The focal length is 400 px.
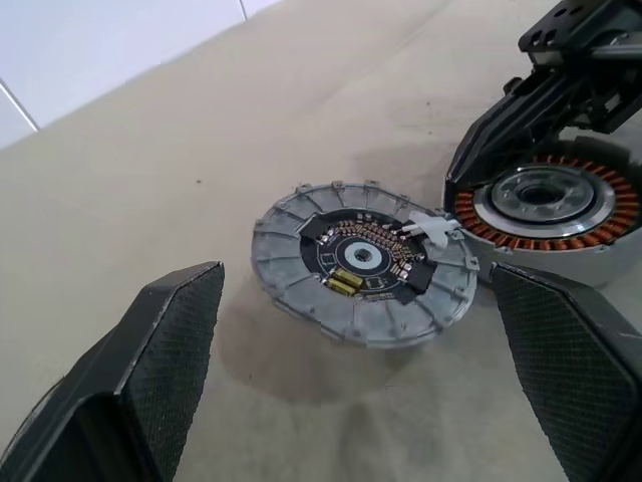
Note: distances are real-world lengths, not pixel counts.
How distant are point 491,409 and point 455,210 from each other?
0.308 feet

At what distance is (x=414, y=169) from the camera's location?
0.805 feet

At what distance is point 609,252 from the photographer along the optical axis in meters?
0.16

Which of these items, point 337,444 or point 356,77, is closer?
point 337,444

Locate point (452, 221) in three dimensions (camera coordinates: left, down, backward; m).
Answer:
(-0.057, -0.010, -0.171)

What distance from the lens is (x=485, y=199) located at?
194mm

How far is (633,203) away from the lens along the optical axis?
169 mm

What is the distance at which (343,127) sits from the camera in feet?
1.00

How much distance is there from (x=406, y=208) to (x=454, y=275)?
1.60 inches

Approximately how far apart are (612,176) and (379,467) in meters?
0.17

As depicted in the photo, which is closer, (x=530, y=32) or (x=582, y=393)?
(x=582, y=393)

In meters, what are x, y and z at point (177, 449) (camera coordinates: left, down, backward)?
(0.026, 0.038, -0.071)

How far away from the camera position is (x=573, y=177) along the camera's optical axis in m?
0.19

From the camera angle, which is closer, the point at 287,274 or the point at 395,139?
the point at 287,274

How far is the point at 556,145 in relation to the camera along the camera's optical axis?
20.2 centimetres

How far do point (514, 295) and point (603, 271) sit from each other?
0.10m

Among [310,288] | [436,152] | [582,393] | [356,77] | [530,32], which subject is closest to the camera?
[582,393]

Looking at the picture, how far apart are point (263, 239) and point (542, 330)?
10.4 cm

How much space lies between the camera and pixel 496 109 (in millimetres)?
197

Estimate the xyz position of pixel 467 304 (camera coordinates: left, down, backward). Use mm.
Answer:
(-54, 23, -144)

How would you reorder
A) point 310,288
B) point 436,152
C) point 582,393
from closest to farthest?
1. point 582,393
2. point 310,288
3. point 436,152

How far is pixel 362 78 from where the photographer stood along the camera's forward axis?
1.197 ft

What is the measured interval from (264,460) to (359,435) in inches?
1.45
